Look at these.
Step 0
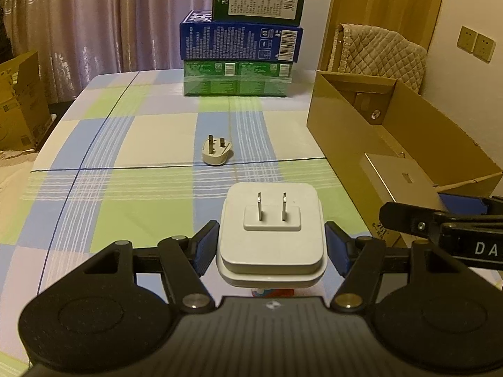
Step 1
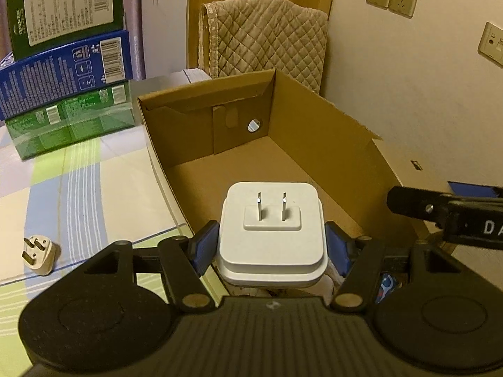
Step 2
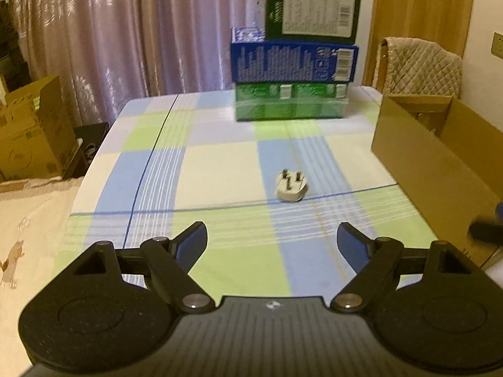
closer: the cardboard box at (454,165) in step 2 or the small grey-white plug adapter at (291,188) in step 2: the cardboard box
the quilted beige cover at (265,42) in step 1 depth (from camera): 66.6 cm
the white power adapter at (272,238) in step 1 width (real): 5.5 cm
